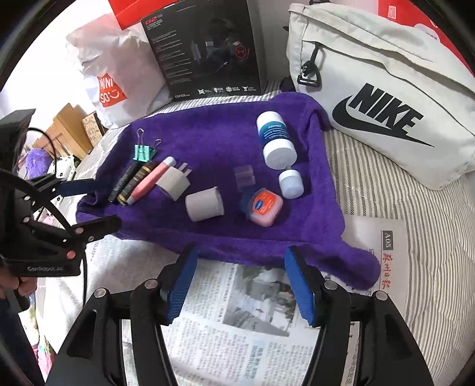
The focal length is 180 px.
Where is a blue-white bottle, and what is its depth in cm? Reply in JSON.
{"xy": [276, 139], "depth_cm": 18.5}
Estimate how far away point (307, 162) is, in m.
0.203
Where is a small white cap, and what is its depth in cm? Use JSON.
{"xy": [291, 184], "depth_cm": 17.0}
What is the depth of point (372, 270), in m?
0.114
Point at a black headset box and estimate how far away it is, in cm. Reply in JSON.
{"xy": [205, 47], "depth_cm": 24.0}
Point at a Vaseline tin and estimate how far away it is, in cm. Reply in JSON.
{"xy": [264, 206], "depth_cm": 16.4}
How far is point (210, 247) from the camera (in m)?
0.142
